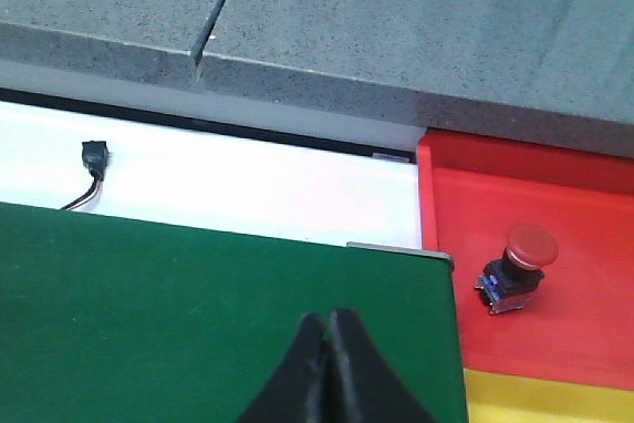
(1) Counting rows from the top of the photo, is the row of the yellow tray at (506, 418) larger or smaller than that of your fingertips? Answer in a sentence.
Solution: The row number is larger for the yellow tray at (506, 418).
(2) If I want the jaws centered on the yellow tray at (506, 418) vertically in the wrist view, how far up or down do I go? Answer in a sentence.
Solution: Seen from the wrist camera, the yellow tray at (506, 418) sits off the gripper axis vertically, at 205 mm down.
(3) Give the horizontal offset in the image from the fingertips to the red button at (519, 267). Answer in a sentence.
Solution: Seen from the wrist camera, the red button at (519, 267) is offset from the fingertips by 138 mm to the right.
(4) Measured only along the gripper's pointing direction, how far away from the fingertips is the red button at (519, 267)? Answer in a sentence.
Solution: The forward offset of the red button at (519, 267) from the gripper's fingertips along the gripper's pointing direction is 265 mm.
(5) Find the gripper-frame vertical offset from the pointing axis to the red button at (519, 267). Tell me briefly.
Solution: It's 113 mm down.
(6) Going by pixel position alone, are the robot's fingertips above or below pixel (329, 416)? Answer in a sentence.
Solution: In the frame, the robot's fingertips are above pixel (329, 416).
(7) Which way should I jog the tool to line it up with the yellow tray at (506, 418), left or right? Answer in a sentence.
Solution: To bring the tool in line with the yellow tray at (506, 418), nudge it right.
